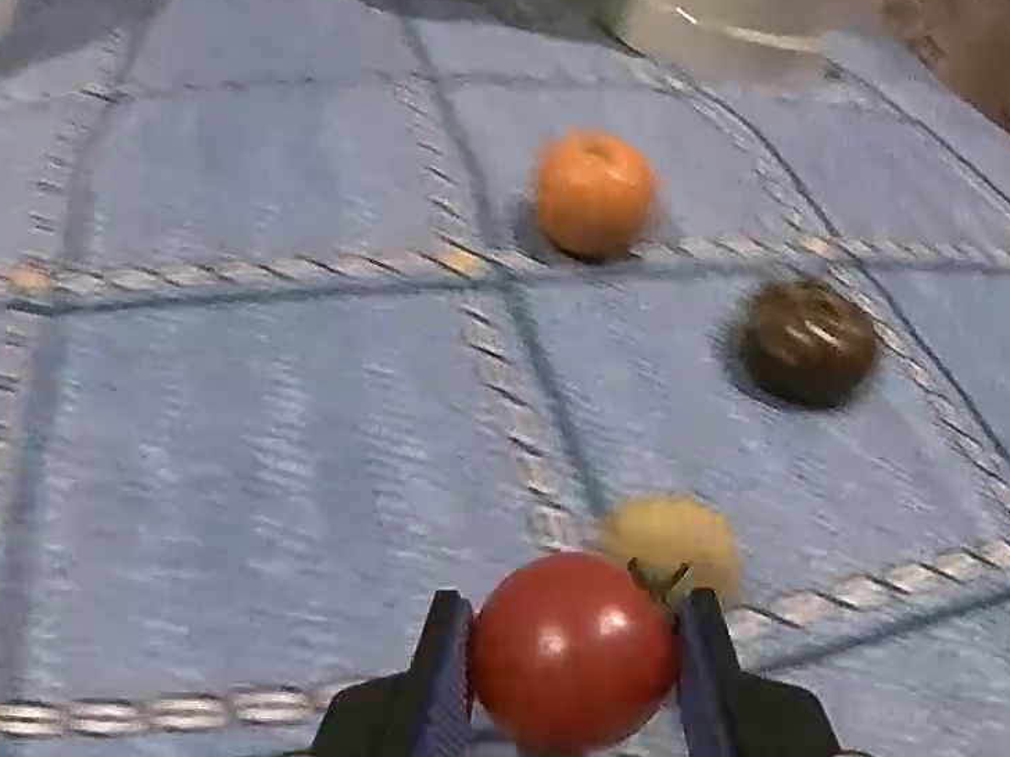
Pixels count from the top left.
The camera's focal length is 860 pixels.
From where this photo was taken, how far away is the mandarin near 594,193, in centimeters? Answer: Close to 24.7 cm.
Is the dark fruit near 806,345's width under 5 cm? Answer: Yes
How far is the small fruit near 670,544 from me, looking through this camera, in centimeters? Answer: About 15.9 cm.
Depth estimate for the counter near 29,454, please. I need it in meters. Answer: Estimated at 0.168 m.
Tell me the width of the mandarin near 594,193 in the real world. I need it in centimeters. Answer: Close to 3.8 cm.
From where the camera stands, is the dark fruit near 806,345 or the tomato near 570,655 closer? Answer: The tomato is closest.
